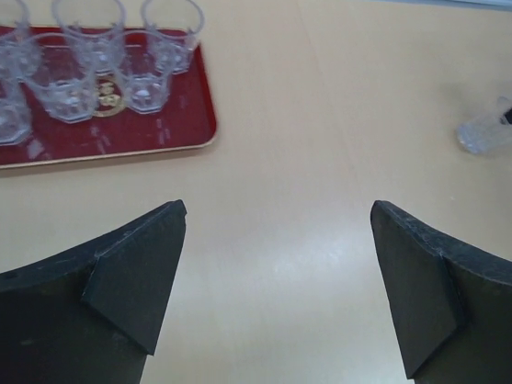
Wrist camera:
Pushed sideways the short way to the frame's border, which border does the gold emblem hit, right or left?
Left

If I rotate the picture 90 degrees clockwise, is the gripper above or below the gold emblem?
Below

